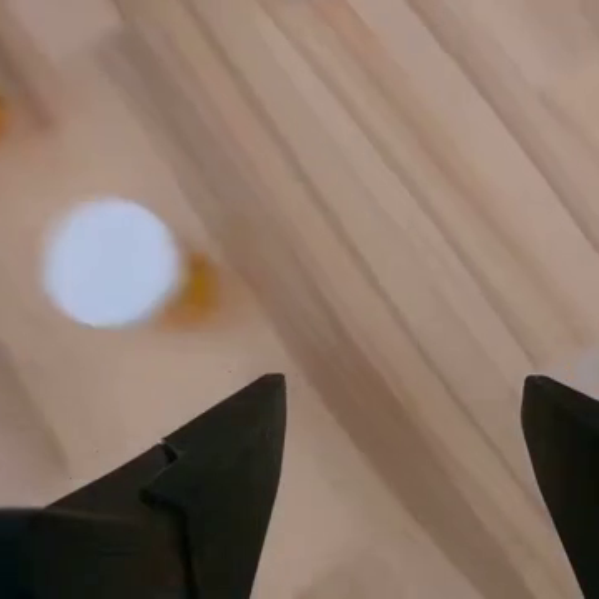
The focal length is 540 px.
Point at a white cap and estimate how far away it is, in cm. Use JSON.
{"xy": [115, 265], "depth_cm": 18.5}
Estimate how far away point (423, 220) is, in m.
0.254
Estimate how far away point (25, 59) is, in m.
0.261
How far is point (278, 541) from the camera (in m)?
0.240
